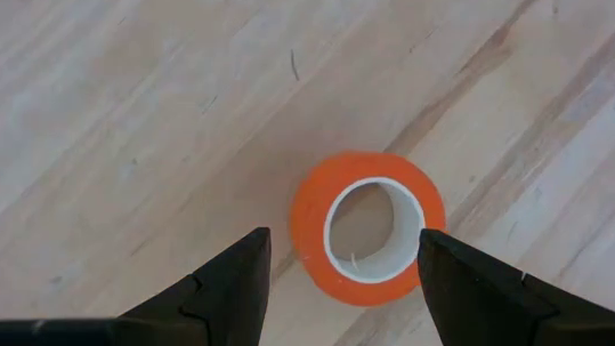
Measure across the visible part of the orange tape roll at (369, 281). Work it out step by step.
True size ~ 6.3 cm
Edges: (330, 295), (396, 156)
Size in the image = sqrt((396 - 330)**2 + (295 - 156)**2) = 154 px
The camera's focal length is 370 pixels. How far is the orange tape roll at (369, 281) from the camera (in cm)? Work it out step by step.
Distance = focal length * true size / size in the image = 370 * 6.3 / 154 = 15.1 cm
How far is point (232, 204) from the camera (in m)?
0.16
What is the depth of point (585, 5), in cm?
19.0
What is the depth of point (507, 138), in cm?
18.6
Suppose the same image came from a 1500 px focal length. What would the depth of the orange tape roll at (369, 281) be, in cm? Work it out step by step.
Distance = focal length * true size / size in the image = 1500 * 6.3 / 154 = 61.4 cm
